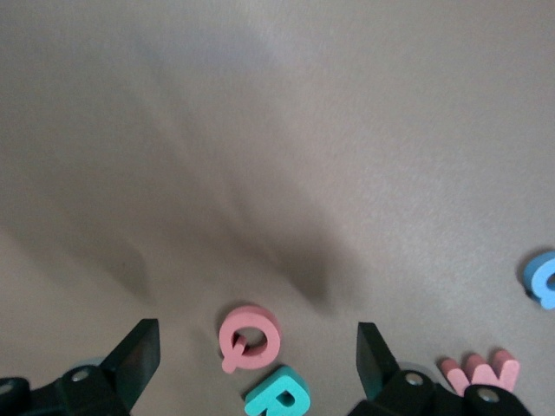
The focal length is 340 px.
Q1. Checking: how far is pixel <75, 56> from my camera right now, in cm? Tell me briefly.
A1. I'd estimate 15.5 cm.

Q2. How far is pixel <193, 172> from me, looking through this camera, in cm? Tell me briefly.
A2. Close to 16.3 cm.

Q3. I'd like the distance from the camera to pixel <213, 211>. Answer in cm. Tell me briefly.
A3. The depth is 16.7 cm.

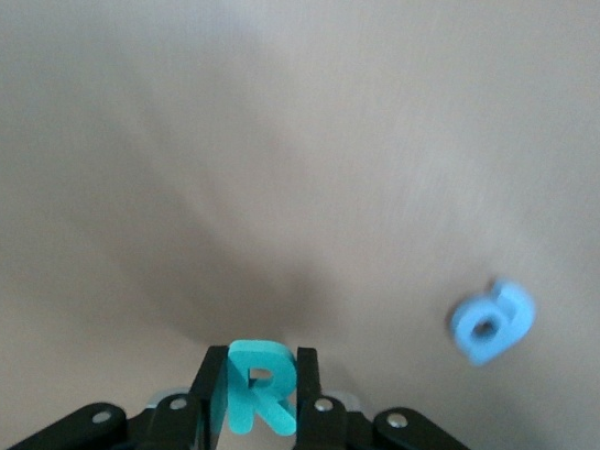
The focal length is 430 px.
Q4. Checking: how far is pixel <291, 270> from my camera right now, in cm? Tell me briefly.
A4. I'd estimate 18.2 cm.

Q5. How far is pixel <482, 106> from me, looking through this camera, in cm? Tell me briefly.
A5. Close to 16.8 cm.

Q6. I'd like the distance from the camera to pixel <152, 209>. Answer in cm. Tell me briefly.
A6. The depth is 17.7 cm.

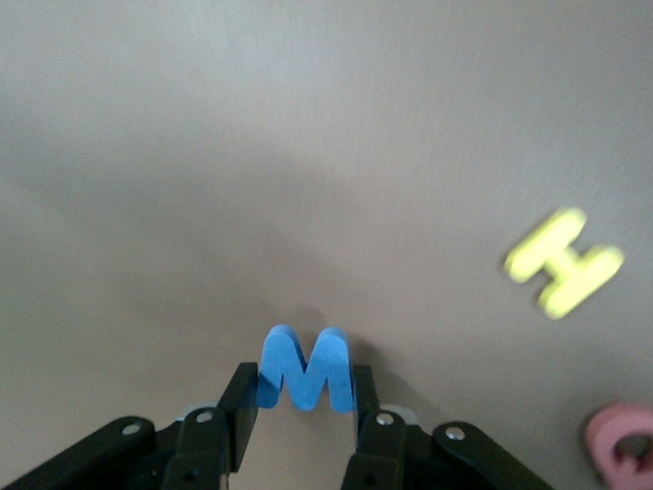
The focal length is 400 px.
Q7. Checking: how far is pixel <59, 411> from my camera right now, in cm? Tell me briefly.
A7. I'd estimate 20.9 cm.

Q8. How far is pixel <619, 183> from me, looking through this camera, in cm? Tell me briefly.
A8. Close to 15.4 cm.

Q9. I'd like the distance from the camera to pixel <333, 435>. Answer in cm. Tell me briefly.
A9. The depth is 18.4 cm.

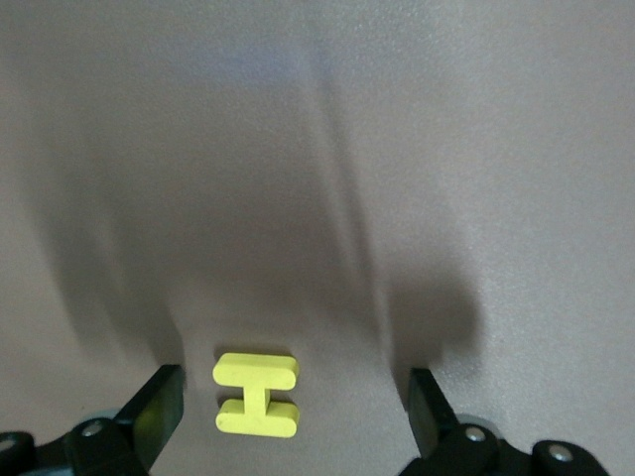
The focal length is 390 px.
Q10. Checking: how far is pixel <241, 104> from my camera right now, in cm? Tell me briefly.
A10. I'd estimate 12.8 cm.

Q11. How far is pixel <394, 460> from me, looking through this camera, in cm? Tell me briefly.
A11. Close to 15.1 cm.

Q12. I'd like the distance from the camera to pixel <295, 416>. Answer in cm. Tell me briefly.
A12. The depth is 14.7 cm.

